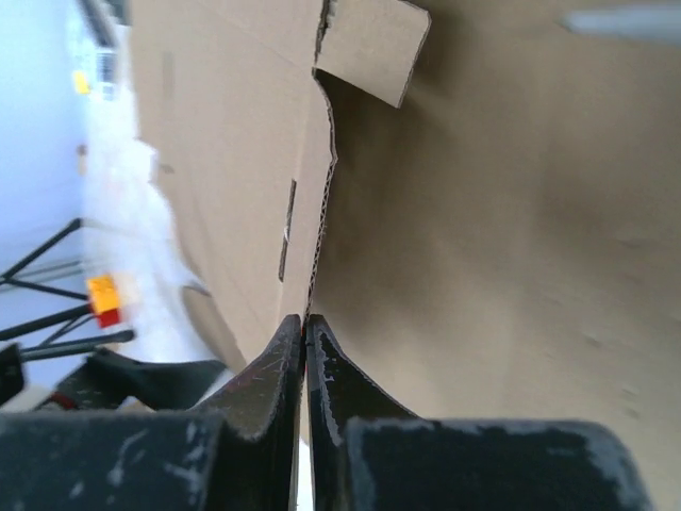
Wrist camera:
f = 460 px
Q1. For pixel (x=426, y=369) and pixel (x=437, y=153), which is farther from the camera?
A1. pixel (x=426, y=369)

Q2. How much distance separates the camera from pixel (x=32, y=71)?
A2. 51.9 centimeters

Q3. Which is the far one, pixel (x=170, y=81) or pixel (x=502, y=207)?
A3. pixel (x=170, y=81)

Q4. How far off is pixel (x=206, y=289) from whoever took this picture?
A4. 37.0 centimeters

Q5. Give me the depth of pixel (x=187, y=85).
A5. 31.0 centimeters

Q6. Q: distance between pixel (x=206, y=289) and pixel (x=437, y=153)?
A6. 25.7 centimeters

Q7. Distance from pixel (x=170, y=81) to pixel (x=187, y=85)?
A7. 3.5 centimeters

